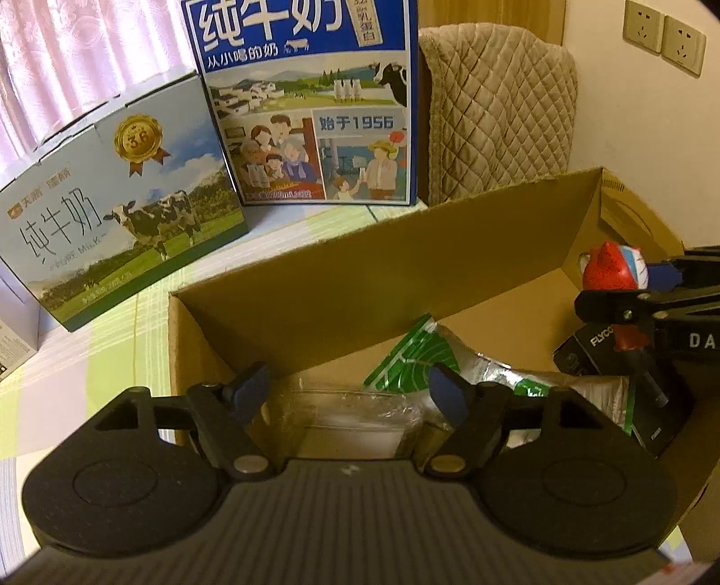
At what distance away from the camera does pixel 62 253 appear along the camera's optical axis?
24.9cm

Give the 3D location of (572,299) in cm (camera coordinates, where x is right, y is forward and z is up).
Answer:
(22.2, 28.4, -1.3)

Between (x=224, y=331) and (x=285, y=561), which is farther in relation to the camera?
(x=224, y=331)

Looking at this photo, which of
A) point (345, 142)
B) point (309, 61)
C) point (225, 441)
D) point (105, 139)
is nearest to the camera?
point (225, 441)

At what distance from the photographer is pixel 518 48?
1.283 ft

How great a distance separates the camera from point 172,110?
0.782 ft

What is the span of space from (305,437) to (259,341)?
81 mm

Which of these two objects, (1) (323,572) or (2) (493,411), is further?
(2) (493,411)

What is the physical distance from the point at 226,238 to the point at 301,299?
213mm

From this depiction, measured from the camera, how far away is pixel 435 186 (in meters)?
0.489

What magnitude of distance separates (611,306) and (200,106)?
34.4cm

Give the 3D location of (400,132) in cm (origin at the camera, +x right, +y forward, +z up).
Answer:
(5.0, 31.5, 15.7)

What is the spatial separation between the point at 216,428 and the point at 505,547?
6.7 cm

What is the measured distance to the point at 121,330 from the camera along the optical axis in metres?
0.305

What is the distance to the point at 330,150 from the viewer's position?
34.1cm

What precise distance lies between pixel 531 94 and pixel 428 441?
57.1cm

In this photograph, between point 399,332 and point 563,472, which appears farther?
point 399,332

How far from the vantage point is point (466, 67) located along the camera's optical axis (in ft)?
1.269

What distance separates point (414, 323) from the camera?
0.271m

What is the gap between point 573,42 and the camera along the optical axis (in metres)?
0.426

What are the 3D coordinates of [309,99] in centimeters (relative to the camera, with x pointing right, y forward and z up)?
(-4.1, 29.6, 18.6)

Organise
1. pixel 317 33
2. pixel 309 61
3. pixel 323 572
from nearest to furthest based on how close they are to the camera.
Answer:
pixel 323 572
pixel 317 33
pixel 309 61

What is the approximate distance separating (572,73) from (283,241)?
0.628 metres
